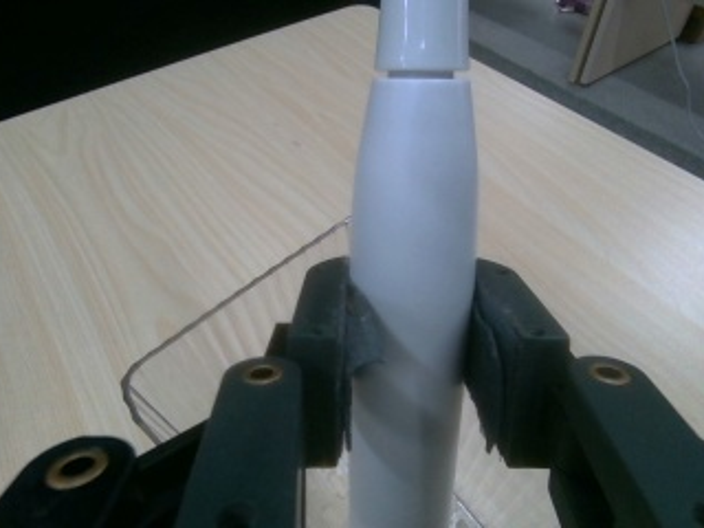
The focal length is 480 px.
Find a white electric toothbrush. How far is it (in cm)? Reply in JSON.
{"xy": [412, 236], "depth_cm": 8.5}
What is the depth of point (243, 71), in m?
0.453
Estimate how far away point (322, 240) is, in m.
0.311
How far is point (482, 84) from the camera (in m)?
0.430
